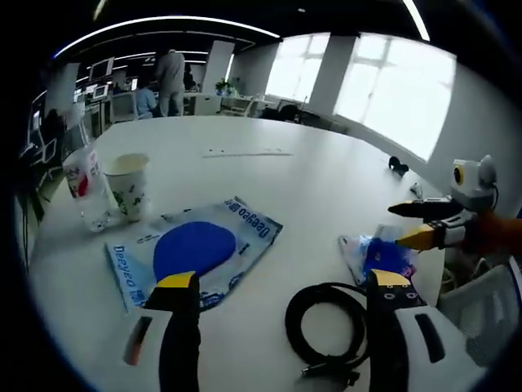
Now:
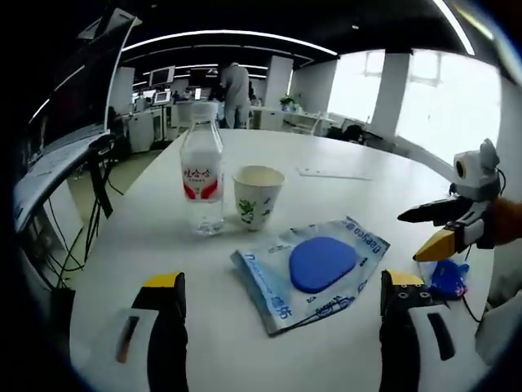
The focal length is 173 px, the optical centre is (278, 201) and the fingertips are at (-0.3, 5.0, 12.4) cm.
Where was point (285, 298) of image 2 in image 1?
[146, 292]
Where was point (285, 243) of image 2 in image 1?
[155, 232]
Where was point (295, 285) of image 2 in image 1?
[157, 278]
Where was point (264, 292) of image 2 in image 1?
[123, 286]
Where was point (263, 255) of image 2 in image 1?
[132, 246]
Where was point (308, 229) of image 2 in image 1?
[183, 215]
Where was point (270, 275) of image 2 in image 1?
[136, 268]
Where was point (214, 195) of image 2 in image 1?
[88, 191]
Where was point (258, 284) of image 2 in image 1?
[118, 278]
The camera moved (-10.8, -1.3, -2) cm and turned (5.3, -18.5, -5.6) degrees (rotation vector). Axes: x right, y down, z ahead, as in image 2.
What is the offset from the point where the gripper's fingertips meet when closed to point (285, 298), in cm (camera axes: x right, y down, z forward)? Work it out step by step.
In image 1: (146, 292)
Lens distortion: too large to triangulate
Estimated depth ≈ 16.7 cm
Right of the camera ≈ 0.9 cm
Down from the camera ≈ 10.5 cm
Offset = (right, down, depth) - fingertips = (0.9, 10.5, 16.7) - (-0.3, 5.0, 12.4) = (1.2, 5.5, 4.3) cm
Would the fingertips close on that exact spot? no
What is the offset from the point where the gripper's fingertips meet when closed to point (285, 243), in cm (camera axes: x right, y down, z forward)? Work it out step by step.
In image 1: (155, 232)
Lens distortion: too large to triangulate
Estimated depth ≈ 23.5 cm
Right of the camera ≈ 1.1 cm
Down from the camera ≈ 5.9 cm
Offset = (right, down, depth) - fingertips = (1.1, 5.9, 23.5) - (-0.3, 5.0, 12.4) = (1.4, 0.9, 11.1) cm
Would the fingertips close on that exact spot? no
